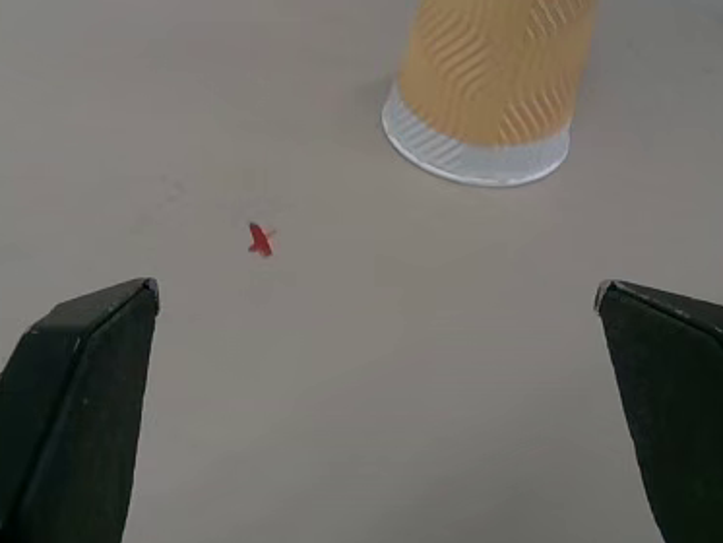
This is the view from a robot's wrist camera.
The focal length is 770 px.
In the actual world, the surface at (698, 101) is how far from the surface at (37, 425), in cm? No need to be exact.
34
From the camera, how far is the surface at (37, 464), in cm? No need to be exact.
6
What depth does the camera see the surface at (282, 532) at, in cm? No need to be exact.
19
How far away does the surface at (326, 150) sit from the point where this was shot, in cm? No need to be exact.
30
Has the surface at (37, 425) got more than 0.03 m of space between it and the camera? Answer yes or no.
yes
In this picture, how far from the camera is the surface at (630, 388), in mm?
98
